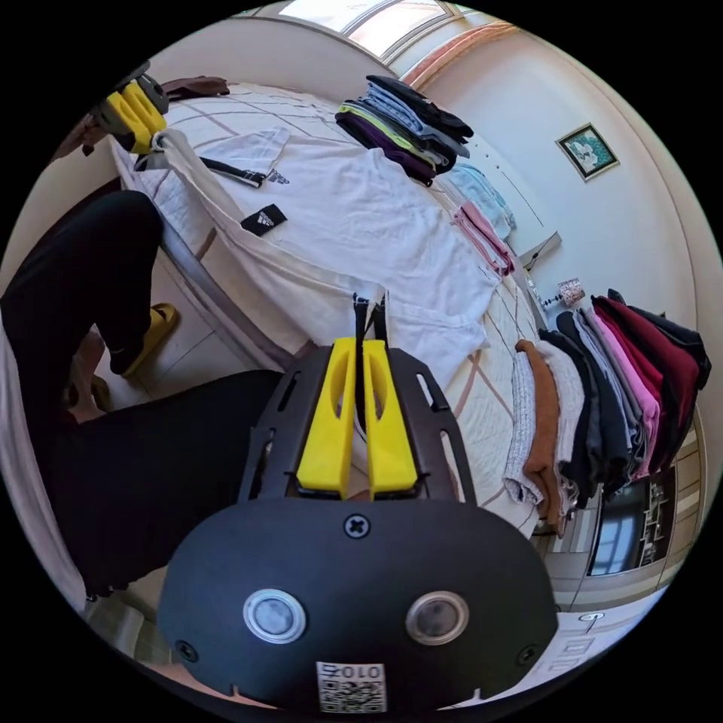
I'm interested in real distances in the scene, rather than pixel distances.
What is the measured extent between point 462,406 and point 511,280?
944 mm

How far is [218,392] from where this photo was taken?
0.175 meters

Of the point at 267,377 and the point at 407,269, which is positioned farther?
the point at 407,269

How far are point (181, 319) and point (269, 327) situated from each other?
680 mm

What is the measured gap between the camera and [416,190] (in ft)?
1.631

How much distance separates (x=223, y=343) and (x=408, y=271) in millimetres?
691

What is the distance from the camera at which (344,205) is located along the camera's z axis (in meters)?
0.260

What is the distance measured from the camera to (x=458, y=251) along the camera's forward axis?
0.471 metres

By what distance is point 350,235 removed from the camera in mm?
248

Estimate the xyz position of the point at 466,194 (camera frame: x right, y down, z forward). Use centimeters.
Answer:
(83.1, -137.6, 120.4)

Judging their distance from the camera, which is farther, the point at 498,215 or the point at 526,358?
the point at 498,215

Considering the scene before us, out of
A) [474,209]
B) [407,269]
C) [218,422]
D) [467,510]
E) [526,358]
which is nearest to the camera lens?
[467,510]

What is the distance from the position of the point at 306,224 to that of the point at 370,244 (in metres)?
0.091

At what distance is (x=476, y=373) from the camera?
31.6cm

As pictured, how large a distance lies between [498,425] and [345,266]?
345mm

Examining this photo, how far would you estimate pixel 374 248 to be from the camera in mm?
265

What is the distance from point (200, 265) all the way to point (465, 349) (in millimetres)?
388

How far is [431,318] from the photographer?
0.917ft

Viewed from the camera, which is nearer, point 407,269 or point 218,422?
point 218,422

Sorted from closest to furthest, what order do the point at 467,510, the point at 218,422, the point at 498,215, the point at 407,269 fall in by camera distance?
1. the point at 467,510
2. the point at 218,422
3. the point at 407,269
4. the point at 498,215

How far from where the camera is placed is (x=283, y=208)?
207 mm

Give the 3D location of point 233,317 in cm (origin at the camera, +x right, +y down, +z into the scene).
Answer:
(-16.5, -6.6, 23.9)

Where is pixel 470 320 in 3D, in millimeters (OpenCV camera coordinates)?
(172, -77, 303)
